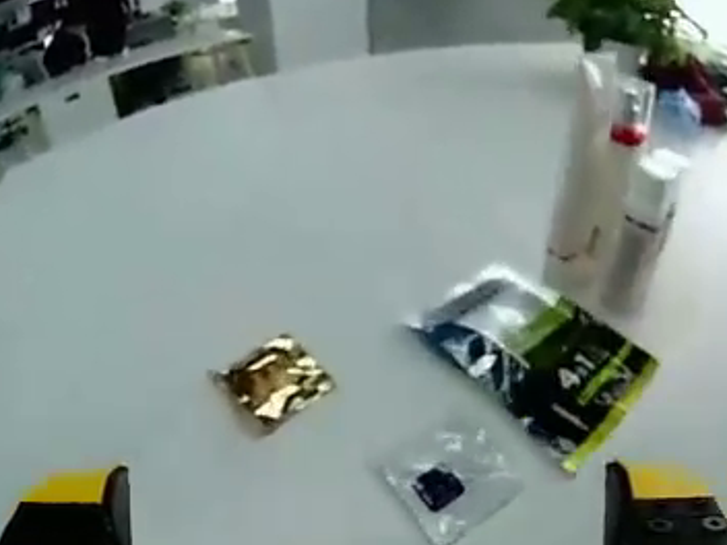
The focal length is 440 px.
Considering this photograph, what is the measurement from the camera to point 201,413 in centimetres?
25.7

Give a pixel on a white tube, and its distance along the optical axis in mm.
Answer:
(581,180), 268 mm

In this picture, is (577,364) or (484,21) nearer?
(577,364)

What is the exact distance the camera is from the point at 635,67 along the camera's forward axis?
2.642 ft

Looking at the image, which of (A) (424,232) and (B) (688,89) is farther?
(B) (688,89)

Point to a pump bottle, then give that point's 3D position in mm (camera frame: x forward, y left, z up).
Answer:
(637, 223), at (255, -187, 34)

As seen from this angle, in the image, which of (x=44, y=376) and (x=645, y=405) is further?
(x=44, y=376)

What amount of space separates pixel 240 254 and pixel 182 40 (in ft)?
8.979

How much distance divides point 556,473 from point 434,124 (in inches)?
21.39

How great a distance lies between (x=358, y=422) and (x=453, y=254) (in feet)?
0.590

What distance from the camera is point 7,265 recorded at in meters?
0.416

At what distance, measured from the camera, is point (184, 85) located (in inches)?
112.56

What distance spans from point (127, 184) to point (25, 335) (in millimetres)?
299

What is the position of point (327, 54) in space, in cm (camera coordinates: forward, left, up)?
(261.4, 23.1, 143.1)

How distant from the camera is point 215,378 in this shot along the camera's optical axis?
279 mm

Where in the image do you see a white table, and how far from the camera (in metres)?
[271,250], 0.392 metres

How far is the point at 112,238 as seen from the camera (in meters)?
0.435

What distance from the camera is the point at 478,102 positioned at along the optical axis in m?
0.731

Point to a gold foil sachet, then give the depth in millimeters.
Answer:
[277, 380], 276 millimeters

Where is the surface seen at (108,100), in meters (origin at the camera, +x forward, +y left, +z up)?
(1.798, 1.272, 0.875)

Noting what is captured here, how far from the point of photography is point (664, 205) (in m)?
0.244

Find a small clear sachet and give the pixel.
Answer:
[447, 484]
